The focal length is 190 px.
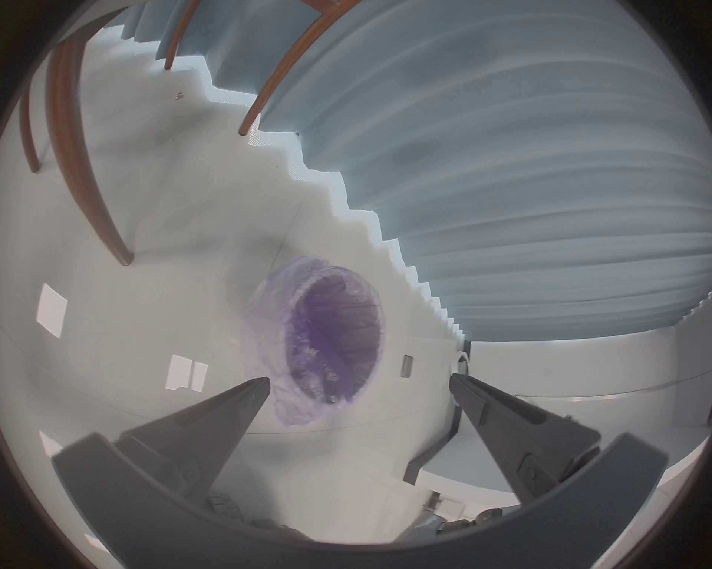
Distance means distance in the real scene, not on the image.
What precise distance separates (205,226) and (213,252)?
0.201ft

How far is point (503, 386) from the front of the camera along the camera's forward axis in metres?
1.53

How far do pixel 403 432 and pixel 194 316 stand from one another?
3.627ft

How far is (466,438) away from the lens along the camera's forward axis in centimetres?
144.4

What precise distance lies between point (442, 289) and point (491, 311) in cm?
44.0

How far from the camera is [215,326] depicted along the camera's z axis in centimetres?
36.0

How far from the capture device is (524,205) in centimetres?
45.4

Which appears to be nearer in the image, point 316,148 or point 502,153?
point 502,153

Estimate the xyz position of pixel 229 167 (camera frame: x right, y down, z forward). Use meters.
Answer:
(-0.314, -0.292, 0.376)

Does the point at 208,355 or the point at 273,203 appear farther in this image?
the point at 273,203

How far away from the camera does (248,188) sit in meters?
0.42

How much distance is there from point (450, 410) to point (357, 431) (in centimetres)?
145.8

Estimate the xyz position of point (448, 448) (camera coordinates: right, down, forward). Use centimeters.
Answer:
(83.9, 147.8, 129.9)

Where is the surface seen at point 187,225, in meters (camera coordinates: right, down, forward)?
(-0.355, -0.125, 0.311)

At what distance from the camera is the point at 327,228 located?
62.5 centimetres

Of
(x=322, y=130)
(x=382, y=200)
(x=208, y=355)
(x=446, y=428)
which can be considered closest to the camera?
(x=208, y=355)

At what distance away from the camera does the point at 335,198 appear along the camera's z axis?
2.163 feet

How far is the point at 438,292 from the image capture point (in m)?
1.05

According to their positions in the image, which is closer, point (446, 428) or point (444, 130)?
point (444, 130)

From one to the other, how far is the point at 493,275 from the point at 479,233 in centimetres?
31.0

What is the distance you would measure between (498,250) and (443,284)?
1.189 ft

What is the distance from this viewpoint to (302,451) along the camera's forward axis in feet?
1.51

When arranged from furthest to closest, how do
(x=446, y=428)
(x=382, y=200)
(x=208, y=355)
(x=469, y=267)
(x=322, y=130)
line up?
1. (x=446, y=428)
2. (x=469, y=267)
3. (x=382, y=200)
4. (x=322, y=130)
5. (x=208, y=355)
